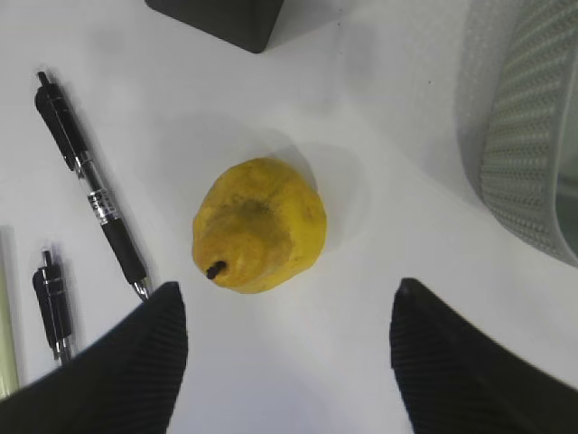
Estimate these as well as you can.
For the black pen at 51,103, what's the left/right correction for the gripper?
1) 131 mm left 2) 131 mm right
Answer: 1
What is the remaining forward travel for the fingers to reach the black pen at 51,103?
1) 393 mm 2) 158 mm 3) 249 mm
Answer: 2
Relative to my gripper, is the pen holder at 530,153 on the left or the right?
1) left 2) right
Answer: 2
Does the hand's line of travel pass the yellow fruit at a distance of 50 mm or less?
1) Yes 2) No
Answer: 1
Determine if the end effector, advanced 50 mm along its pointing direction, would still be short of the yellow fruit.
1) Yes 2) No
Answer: 1
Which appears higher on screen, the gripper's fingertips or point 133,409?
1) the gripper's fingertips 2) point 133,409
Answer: 1
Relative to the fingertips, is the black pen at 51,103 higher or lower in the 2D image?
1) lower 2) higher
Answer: 2
